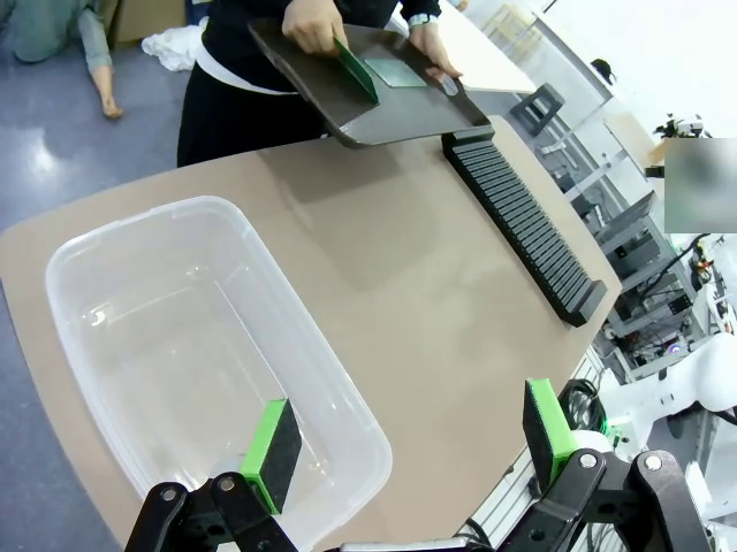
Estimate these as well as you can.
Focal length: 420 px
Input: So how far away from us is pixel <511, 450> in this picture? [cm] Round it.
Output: That's 57cm.
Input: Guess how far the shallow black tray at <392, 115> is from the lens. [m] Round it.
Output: Maybe 0.59m.
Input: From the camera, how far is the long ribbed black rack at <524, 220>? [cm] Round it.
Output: It's roughly 84cm from the lens.
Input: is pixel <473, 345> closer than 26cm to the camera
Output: no
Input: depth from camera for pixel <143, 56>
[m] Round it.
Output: Estimated at 1.73m.
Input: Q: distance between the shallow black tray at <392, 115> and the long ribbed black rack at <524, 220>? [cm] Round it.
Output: Roughly 41cm in a straight line.
